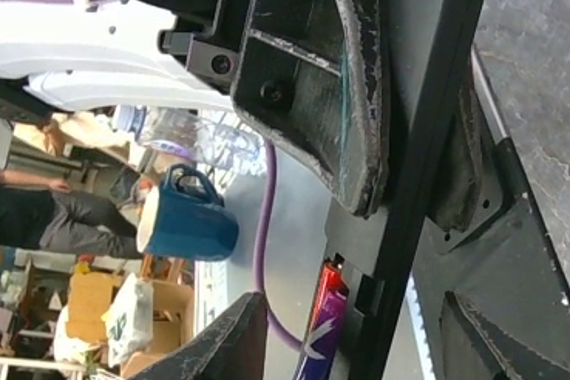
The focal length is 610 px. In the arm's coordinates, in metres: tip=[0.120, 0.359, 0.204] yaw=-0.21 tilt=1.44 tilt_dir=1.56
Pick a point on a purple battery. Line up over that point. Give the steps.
Purple battery: at (311, 377)
Where the gripper would land: (351, 303)
Offset right in the picture ≈ -0.009 m
Offset up in the picture ≈ -0.017 m
Picture right, in the arm's axes = (cos(yaw), sin(yaw)) = (cos(-0.21), sin(-0.21)) = (0.978, -0.208)
Picture up, in the arm's axes = (-sin(yaw), cos(yaw)) = (0.208, 0.978)
Move = offset right × picture right + offset up × picture up = -0.009 × (0.978, -0.208) + (-0.017) × (0.208, 0.978) = (-0.012, -0.015) m
Target = tip + move = (0.120, 0.359) + (-0.012, -0.015) = (0.108, 0.344) m
Length of the move = √((-0.012)² + (-0.015)²) = 0.019 m
Lined up to begin with (within 0.02 m)? 0.019 < 0.02, so yes
